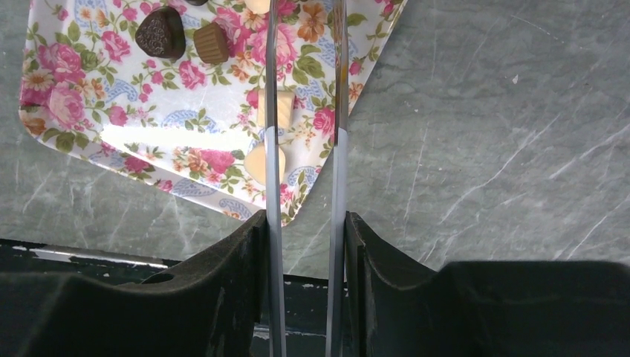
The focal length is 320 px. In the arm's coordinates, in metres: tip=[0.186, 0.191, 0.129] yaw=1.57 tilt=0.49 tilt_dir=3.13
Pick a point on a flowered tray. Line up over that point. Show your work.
Flowered tray: at (147, 115)
Where the gripper would land: (313, 146)
Gap right in the picture ≈ -0.125 m
Gap up in the picture ≈ 0.027 m
Picture right, in the arm's axes = (cos(yaw), sin(yaw)) = (cos(1.57), sin(1.57)) = (0.001, 1.000)
Picture up, in the arm's axes = (-sin(yaw), cos(yaw)) = (-1.000, 0.001)
Move = gap right × picture right + gap up × picture up = -0.125 × (0.001, 1.000) + 0.027 × (-1.000, 0.001) = (-0.027, -0.125) m
Target = tip + move = (0.186, 0.191) + (-0.027, -0.125) = (0.159, 0.066) m
Distance to move = √((-0.027)² + (-0.125)²) = 0.128 m
Lined up to begin with (within 0.02 m)? 0.128 ≥ 0.02, so no
